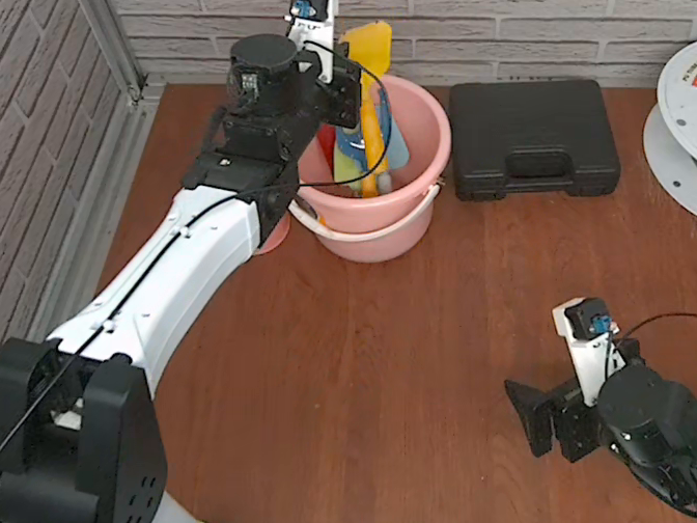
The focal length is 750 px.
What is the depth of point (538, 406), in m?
0.686
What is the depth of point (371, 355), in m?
0.938
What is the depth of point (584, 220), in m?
1.070
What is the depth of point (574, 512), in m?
0.822
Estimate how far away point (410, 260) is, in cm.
101.2
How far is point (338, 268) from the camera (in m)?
1.009
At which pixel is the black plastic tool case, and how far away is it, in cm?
(558, 136), 109.9 cm
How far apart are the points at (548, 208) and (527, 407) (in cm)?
42.6
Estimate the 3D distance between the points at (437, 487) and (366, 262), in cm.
29.8
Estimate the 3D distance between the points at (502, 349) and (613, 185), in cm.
29.3
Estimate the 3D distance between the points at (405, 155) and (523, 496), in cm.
44.4
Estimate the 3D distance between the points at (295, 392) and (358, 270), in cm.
17.9
